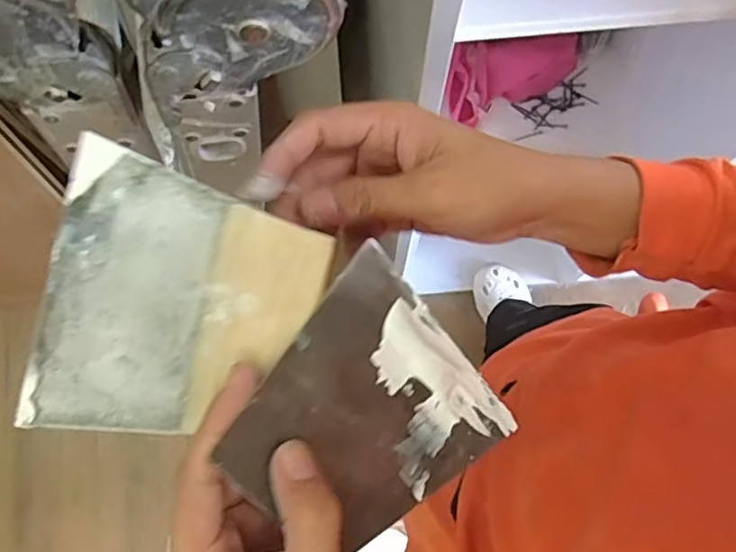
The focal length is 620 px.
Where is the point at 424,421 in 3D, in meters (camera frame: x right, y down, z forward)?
(0.023, 0.061, 0.258)

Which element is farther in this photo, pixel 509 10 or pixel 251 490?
pixel 509 10

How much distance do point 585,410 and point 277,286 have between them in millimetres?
223

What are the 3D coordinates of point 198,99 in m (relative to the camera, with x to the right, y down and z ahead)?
(-0.106, -0.110, 0.391)

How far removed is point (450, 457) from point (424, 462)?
0.047 feet

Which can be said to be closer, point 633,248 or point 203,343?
point 203,343

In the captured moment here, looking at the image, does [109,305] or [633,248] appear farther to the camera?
[633,248]

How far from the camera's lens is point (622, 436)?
0.32 metres

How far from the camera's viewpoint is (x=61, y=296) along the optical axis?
23.4 cm

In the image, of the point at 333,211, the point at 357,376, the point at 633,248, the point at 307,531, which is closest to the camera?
the point at 307,531

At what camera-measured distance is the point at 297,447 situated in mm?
231

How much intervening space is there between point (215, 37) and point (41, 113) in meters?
0.12

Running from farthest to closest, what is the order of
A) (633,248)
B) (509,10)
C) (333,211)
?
(509,10)
(633,248)
(333,211)

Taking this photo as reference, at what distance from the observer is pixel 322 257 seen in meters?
0.23

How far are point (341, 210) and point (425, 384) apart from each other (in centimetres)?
8.4

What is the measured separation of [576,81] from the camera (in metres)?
1.03

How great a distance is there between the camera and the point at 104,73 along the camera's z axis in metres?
0.35

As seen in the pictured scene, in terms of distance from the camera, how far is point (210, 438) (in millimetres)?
220

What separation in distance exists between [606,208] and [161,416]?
0.23 meters

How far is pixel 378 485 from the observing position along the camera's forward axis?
25.2 cm

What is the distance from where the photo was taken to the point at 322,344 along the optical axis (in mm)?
234

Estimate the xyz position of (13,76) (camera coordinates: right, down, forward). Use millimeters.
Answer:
(-193, -108, 340)

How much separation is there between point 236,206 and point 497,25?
17.56 inches
